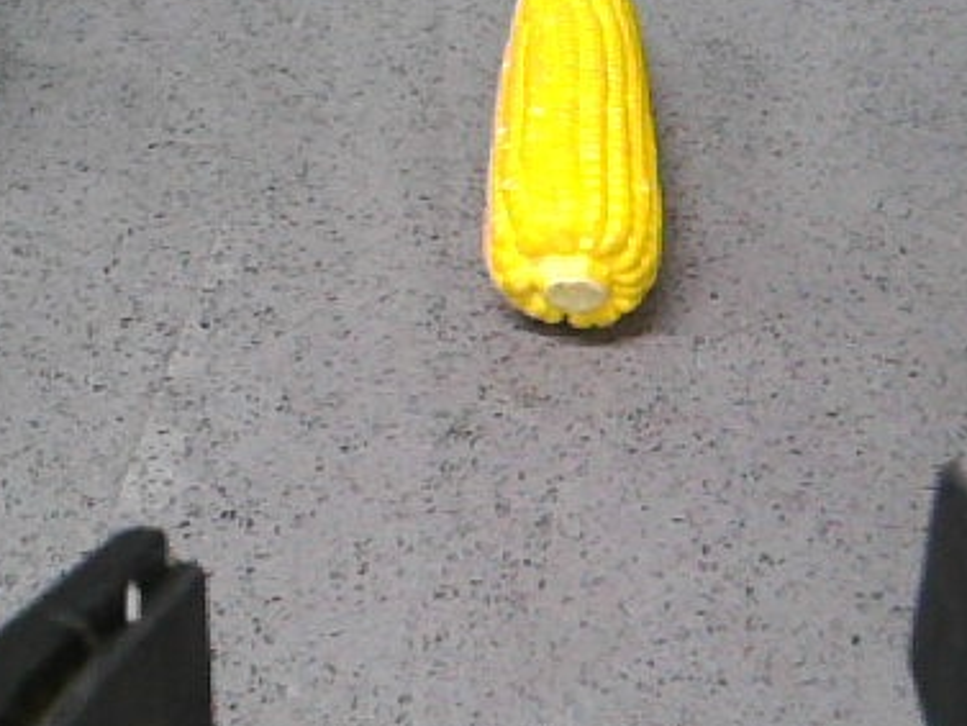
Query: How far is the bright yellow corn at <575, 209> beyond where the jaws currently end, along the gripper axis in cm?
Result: 23.1 cm
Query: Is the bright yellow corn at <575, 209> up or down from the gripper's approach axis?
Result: down
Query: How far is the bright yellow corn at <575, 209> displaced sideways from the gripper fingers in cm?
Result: 0.8 cm right
